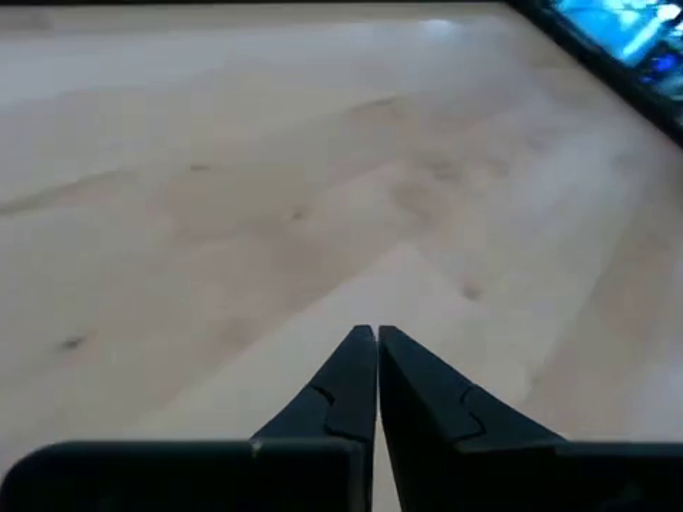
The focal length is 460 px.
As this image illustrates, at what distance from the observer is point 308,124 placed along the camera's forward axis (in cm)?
27.0

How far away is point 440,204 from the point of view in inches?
11.04

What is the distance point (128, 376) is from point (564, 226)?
0.978 feet

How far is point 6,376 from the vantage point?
131 millimetres

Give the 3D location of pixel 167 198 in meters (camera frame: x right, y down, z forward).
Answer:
(-0.074, -0.024, 0.194)

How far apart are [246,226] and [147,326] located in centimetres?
6.5

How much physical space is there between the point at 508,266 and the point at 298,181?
13.3 cm

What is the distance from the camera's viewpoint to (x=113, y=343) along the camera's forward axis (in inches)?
5.90

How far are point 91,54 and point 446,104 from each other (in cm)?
25.0

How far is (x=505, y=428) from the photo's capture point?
0.061m

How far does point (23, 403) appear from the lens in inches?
5.09

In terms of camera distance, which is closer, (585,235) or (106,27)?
(106,27)

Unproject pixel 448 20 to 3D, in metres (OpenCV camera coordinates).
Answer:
(0.114, -0.250, 0.492)

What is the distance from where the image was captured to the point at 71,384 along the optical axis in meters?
0.138

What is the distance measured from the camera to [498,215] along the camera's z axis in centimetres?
30.1

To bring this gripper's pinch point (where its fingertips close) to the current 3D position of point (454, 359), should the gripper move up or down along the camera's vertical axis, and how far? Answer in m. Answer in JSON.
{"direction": "down", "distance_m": 0.027}

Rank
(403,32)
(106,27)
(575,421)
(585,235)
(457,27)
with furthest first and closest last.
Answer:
(457,27), (403,32), (585,235), (106,27), (575,421)

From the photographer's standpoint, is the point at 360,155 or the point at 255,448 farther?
the point at 360,155

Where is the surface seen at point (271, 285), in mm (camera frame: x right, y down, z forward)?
(-29, 12, 191)

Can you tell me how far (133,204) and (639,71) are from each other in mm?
698

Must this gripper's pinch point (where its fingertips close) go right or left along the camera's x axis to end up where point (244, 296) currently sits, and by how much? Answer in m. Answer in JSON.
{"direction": "left", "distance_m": 0.046}

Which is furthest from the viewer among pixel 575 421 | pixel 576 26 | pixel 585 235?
pixel 576 26

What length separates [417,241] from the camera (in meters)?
0.250

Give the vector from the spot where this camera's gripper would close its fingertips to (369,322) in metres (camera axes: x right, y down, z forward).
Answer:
(0.004, 0.009, 0.093)

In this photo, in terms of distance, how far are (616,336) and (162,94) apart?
0.290 metres

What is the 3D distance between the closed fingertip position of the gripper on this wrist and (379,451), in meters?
0.078
